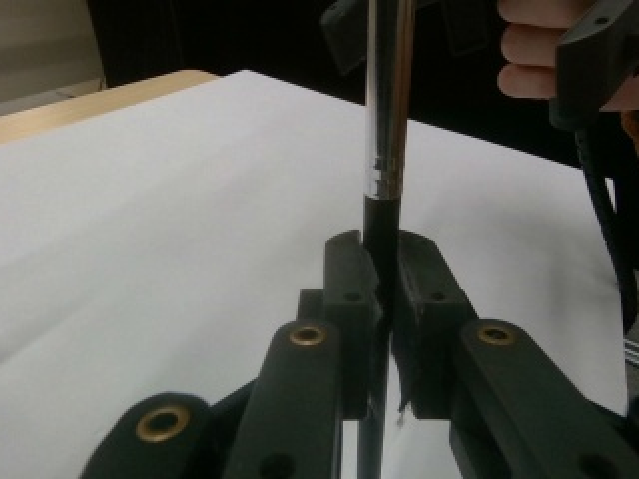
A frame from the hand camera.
range to the point at (36, 378)	208 millimeters
distance from the point at (36, 360) to the point at (48, 170)	195 millimeters
depth to the point at (48, 170)	353 millimeters
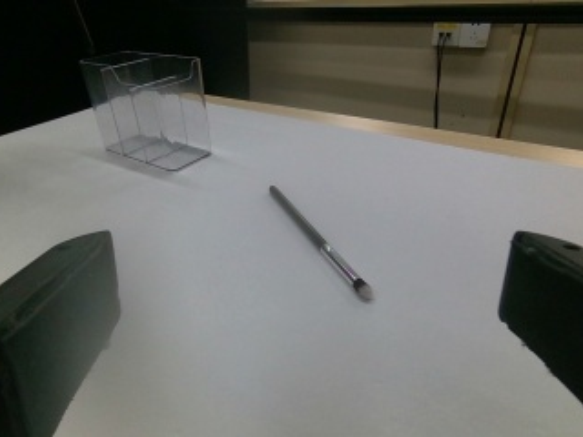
range to the point at (166, 335)	215 millimeters
distance from the point at (13, 113) to the point at (230, 60)	745 millimeters
depth to the point at (316, 128)	487 millimeters
